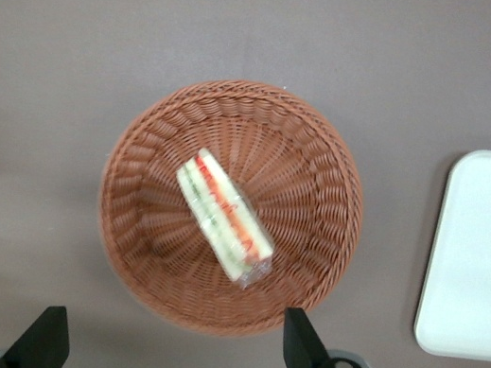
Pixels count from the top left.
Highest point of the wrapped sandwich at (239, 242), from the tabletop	12.8cm
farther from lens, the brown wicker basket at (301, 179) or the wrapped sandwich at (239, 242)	the brown wicker basket
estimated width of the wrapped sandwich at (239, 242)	5.3cm
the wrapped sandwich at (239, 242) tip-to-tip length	14.5cm
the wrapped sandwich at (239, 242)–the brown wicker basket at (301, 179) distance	13.6cm
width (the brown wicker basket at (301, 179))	28.7cm
